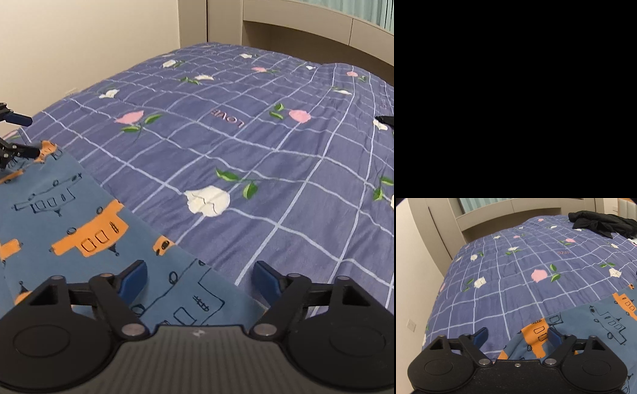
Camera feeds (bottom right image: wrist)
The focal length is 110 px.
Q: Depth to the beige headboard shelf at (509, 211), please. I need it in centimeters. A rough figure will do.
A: The beige headboard shelf at (509, 211) sits about 105 centimeters away.
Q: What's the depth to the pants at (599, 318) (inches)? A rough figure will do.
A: Looks like 7 inches.
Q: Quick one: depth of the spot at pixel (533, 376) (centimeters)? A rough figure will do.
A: Depth: 5 centimeters.
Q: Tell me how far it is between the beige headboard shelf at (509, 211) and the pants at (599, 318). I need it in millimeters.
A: Roughly 1465 millimeters.
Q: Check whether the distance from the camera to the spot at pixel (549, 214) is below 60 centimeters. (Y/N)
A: N
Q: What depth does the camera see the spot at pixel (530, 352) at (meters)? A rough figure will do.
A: 0.17 meters, roughly.
